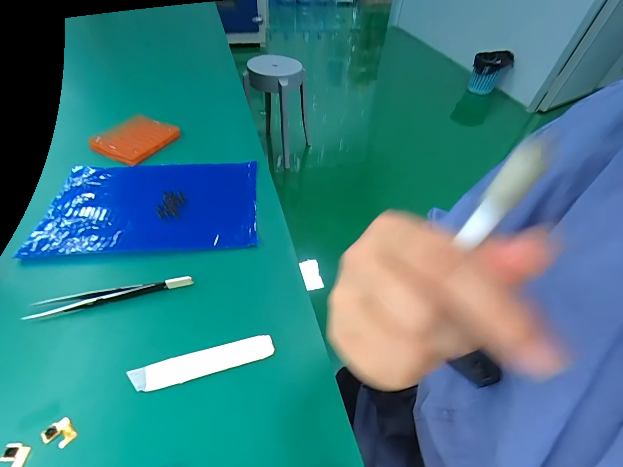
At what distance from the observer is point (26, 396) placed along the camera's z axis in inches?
8.12

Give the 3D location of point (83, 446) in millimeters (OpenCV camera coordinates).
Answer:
(-146, 137, 189)

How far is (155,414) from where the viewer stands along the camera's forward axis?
0.661 ft

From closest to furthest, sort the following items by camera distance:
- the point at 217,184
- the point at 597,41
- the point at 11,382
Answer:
the point at 11,382 < the point at 217,184 < the point at 597,41

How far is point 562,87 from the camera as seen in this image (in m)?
1.948

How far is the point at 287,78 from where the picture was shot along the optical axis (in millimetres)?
1284

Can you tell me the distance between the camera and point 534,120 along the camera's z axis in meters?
2.149

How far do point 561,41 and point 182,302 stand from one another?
2.703 m

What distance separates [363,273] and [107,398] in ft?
0.678

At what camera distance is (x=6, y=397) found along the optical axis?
206mm

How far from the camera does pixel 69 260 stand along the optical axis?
0.275 m

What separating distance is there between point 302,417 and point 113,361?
14.7 centimetres

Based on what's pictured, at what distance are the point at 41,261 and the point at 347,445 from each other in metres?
0.308

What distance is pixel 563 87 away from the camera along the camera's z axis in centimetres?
195.8

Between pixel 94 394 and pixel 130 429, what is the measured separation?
37 millimetres

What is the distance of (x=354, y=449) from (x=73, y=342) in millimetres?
224

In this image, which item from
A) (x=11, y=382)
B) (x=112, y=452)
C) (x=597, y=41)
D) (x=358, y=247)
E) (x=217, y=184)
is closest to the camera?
(x=358, y=247)

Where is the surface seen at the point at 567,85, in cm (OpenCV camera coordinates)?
(171.5, -98.9, 197.5)

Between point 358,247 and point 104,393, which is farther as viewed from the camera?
point 104,393

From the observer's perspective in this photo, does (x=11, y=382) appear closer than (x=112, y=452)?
No

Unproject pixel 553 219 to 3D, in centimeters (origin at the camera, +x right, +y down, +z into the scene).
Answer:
(14.9, -0.9, 18.2)

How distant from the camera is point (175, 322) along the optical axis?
0.245 metres

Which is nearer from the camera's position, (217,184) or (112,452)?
(112,452)
